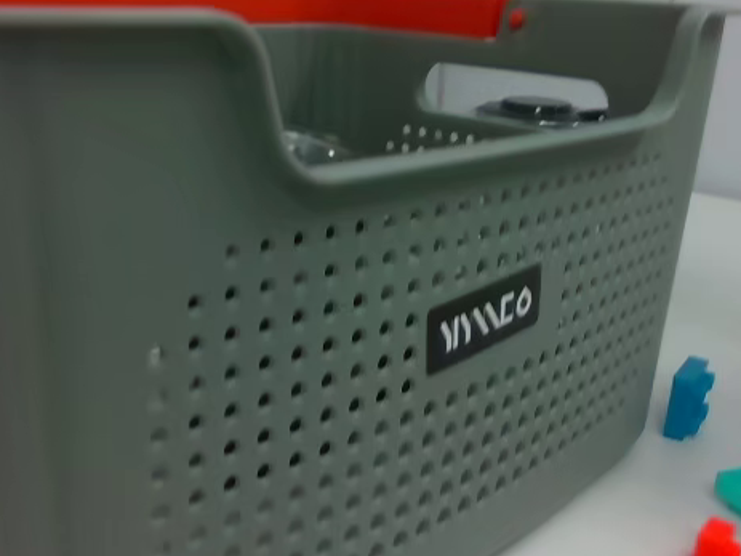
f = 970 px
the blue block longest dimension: 40mm
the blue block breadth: 19mm
